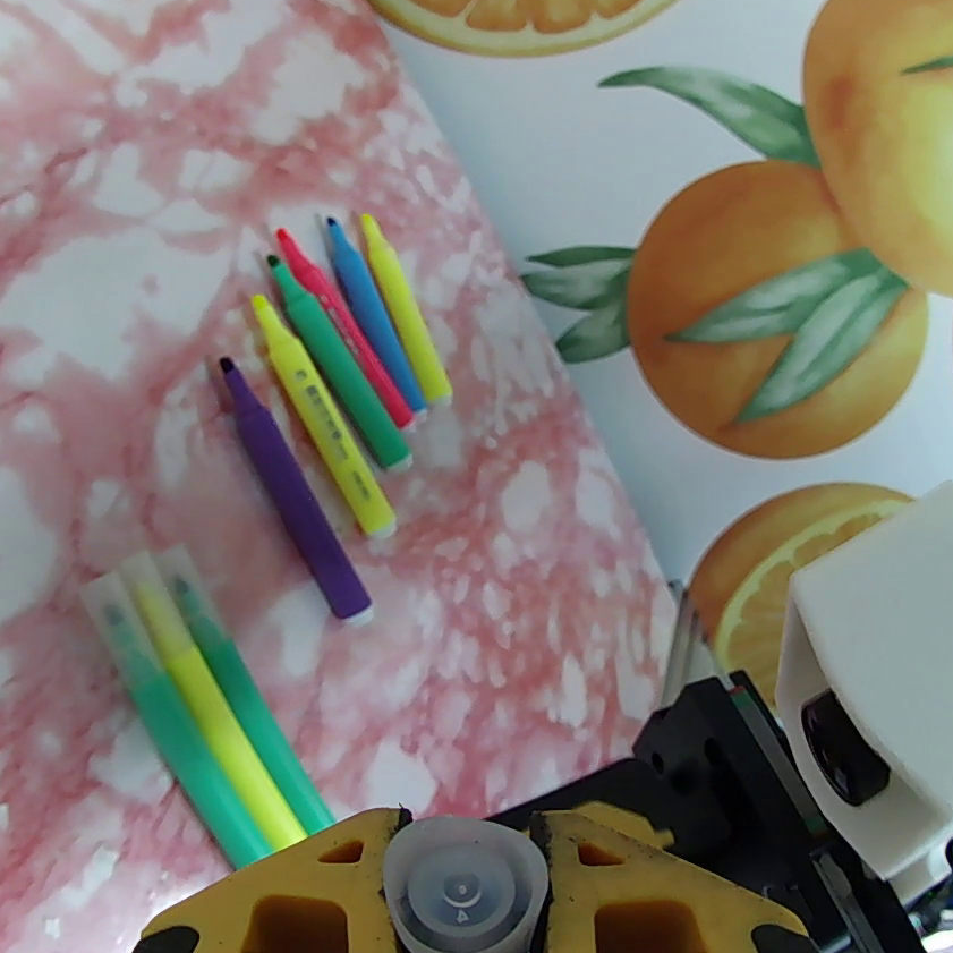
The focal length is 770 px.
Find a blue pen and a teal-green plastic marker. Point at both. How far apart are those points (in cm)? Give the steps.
Blue pen: at (360, 291), depth ≈ 39.0 cm
Teal-green plastic marker: at (305, 316), depth ≈ 34.6 cm
Offset in the image plane ≈ 2.9 cm
Depth offset = 39.0 - 34.6 = 4.4 cm
Total distance = √(offset in the image plane² + depth offset²) = √(2.9² + 4.4²) = 5.3 cm
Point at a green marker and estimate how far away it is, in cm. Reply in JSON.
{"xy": [164, 715], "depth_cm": 21.9}
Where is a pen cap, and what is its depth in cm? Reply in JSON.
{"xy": [467, 884], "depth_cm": 6.4}
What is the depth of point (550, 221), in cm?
63.2
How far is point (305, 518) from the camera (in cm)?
30.4
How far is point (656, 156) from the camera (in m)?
0.579
